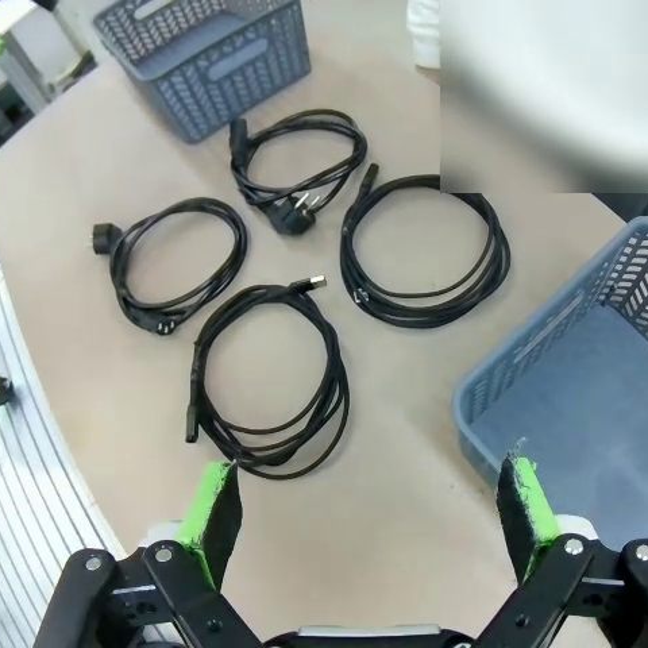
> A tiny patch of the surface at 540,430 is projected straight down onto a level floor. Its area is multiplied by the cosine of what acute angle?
About 1°.
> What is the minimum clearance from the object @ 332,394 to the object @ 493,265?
About 1.7 centimetres.
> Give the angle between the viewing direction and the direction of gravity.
About 25°.
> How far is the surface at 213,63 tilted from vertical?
About 3°.
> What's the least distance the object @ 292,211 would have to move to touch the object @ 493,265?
About 0.9 centimetres.
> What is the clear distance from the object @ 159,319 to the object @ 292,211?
About 1.8 centimetres.
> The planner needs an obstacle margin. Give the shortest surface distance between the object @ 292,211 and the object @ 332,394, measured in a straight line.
About 5.2 centimetres.
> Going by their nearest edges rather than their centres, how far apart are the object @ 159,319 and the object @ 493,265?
About 10.0 centimetres.
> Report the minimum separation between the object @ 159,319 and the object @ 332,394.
About 1.5 centimetres.
